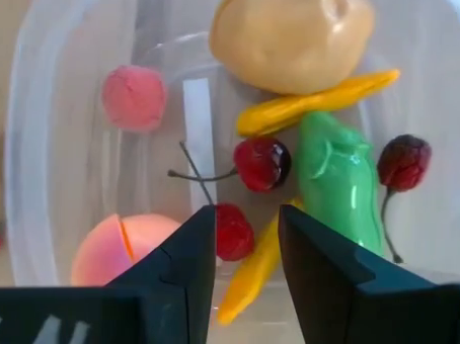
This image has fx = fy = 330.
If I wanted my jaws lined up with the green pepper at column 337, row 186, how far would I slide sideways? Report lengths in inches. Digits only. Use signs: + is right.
+1.3
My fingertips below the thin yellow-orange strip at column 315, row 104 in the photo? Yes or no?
Yes
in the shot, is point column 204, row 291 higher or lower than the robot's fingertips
Lower
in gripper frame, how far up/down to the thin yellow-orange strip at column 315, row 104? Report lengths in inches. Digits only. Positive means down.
-1.2
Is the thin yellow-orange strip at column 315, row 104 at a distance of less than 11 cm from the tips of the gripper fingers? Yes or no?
Yes
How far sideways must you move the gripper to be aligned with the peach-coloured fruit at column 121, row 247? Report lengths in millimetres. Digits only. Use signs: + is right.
-48
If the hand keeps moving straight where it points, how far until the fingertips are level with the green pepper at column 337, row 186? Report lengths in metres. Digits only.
0.011
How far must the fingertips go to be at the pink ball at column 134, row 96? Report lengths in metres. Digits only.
0.071
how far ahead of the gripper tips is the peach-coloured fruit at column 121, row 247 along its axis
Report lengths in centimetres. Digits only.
1.1
